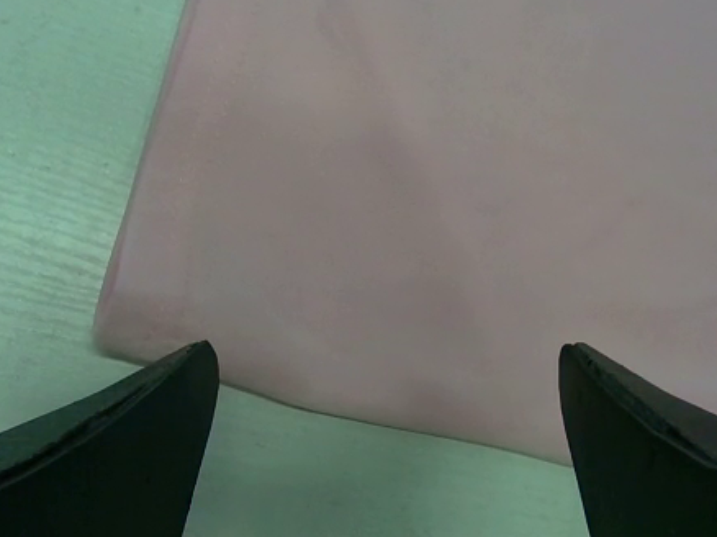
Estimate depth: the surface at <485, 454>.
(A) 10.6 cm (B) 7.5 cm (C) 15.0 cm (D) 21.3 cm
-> D
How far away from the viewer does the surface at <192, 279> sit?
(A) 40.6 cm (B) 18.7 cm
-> B
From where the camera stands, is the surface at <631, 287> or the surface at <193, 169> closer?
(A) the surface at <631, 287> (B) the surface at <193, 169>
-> B
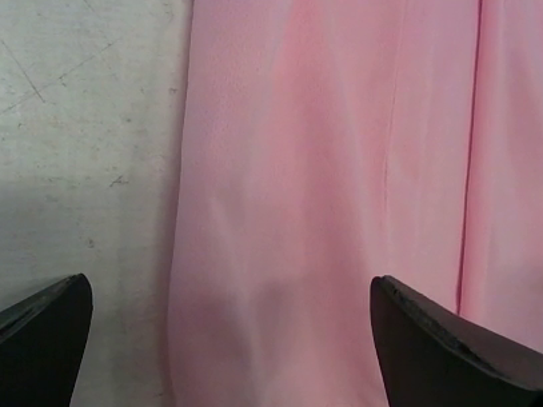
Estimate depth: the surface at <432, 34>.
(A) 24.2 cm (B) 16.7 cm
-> A
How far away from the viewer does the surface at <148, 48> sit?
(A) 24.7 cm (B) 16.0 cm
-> B
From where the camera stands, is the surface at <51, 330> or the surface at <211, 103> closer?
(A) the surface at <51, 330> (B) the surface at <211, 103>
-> A
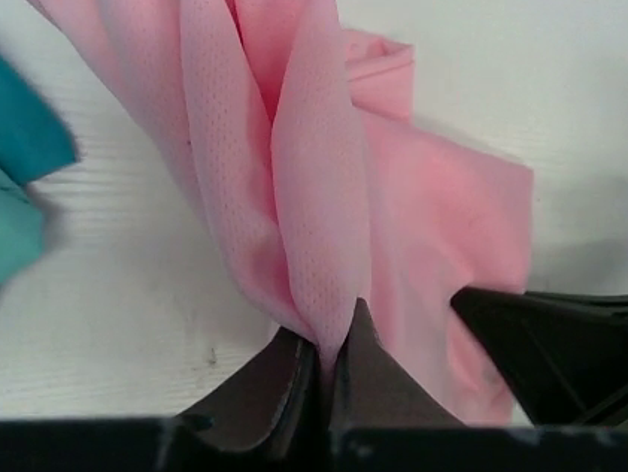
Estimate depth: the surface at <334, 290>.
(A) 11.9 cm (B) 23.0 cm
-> A
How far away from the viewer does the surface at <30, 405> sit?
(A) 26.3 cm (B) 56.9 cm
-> A
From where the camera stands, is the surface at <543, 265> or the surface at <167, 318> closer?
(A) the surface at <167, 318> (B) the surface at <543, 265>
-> A
